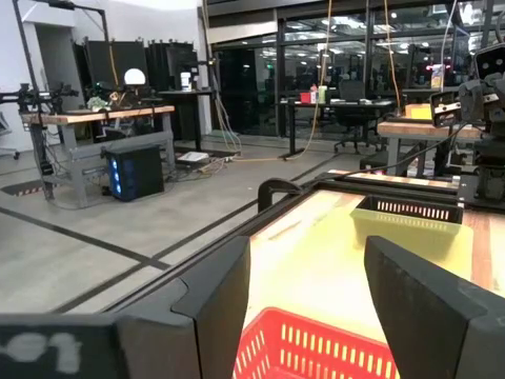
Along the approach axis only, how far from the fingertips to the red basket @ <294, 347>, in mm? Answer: 129 mm
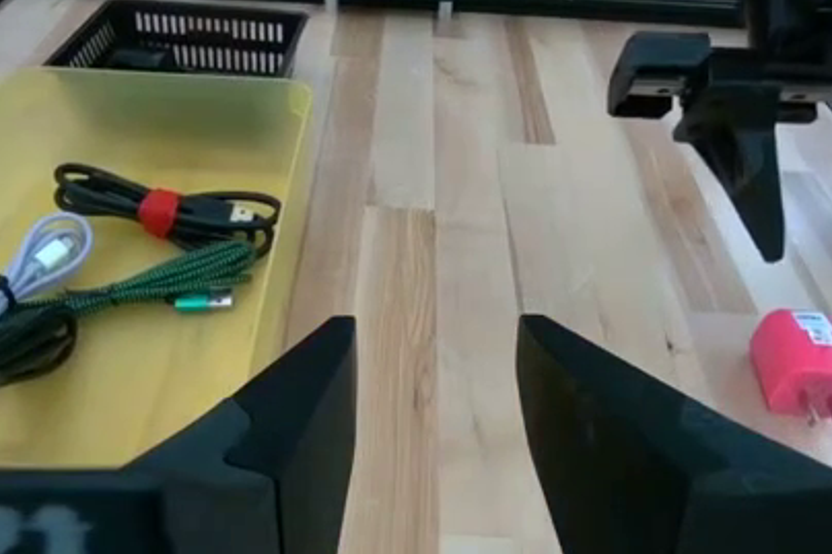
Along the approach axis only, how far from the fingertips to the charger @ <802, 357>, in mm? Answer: 167 mm
